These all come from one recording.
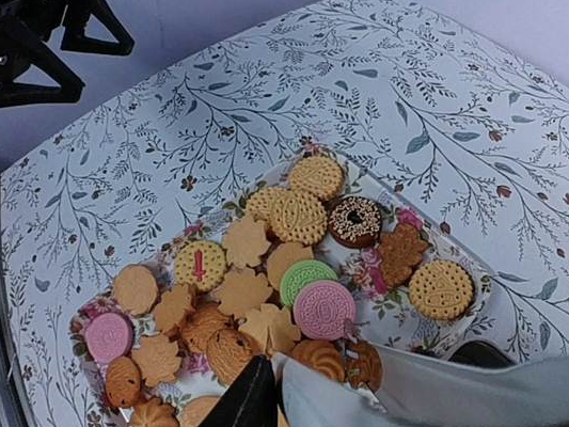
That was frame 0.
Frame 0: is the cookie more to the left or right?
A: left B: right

B

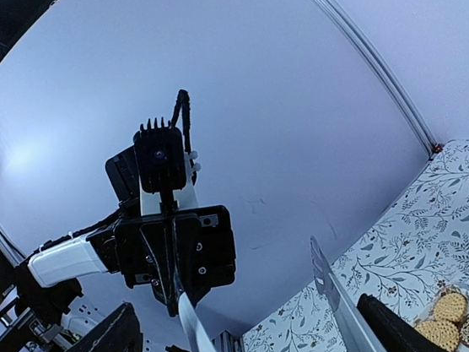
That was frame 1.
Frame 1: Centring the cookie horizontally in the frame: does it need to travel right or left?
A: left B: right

A

